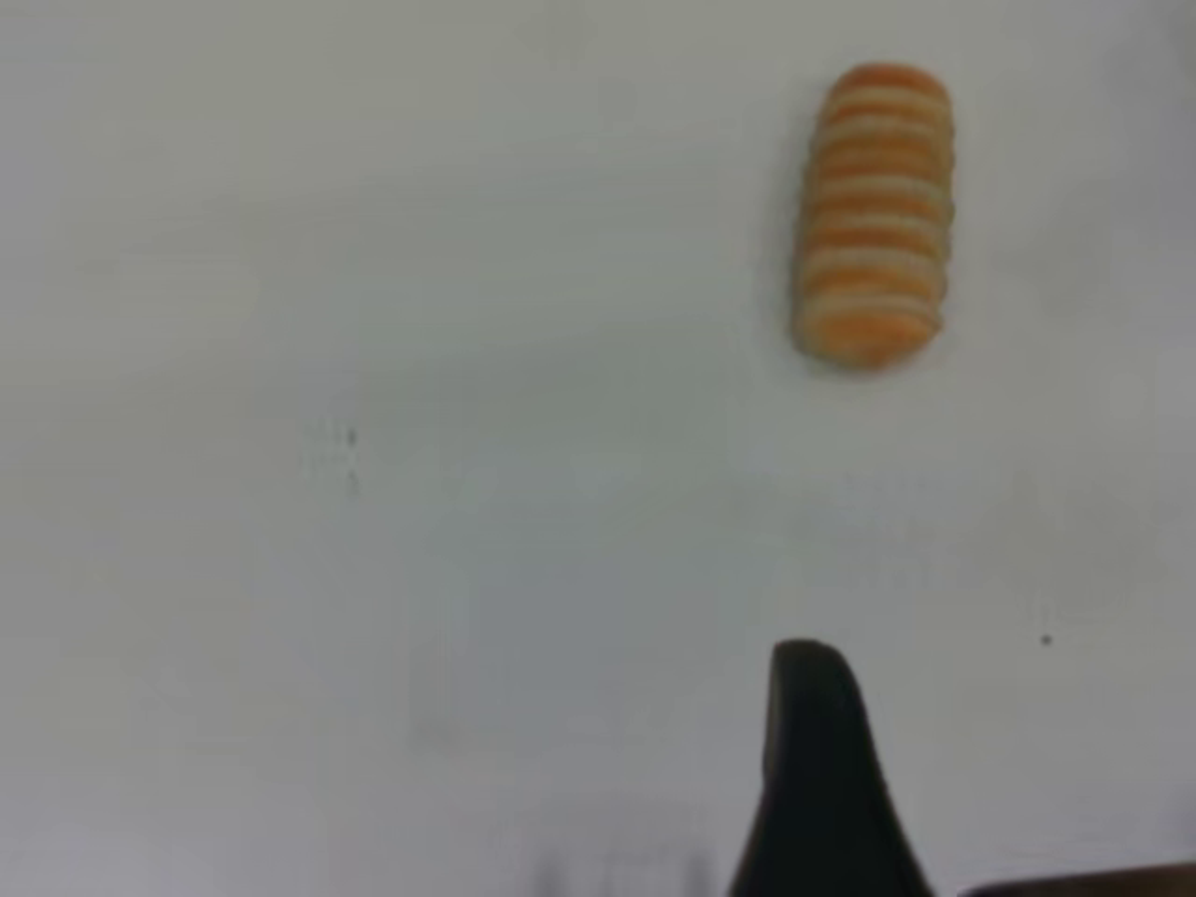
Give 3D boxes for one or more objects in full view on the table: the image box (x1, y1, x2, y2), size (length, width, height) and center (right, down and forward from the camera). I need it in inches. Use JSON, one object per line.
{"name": "orange striped bread roll", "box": [794, 64, 955, 368], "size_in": [5.4, 2.4, 1.7], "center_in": [4.7, -3.9, 19.8]}

